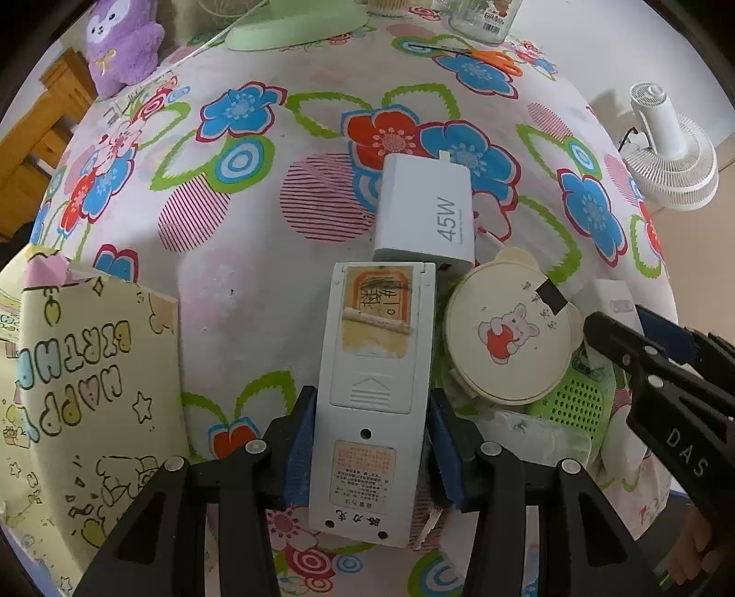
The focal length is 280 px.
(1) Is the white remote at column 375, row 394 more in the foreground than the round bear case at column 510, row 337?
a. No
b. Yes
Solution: b.
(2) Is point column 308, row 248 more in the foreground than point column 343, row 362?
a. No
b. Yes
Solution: a.
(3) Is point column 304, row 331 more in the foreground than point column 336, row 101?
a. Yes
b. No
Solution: a.
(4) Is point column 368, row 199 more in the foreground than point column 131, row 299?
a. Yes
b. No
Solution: b.
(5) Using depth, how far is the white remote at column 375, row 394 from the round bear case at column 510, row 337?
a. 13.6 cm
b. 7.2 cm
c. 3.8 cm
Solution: b.
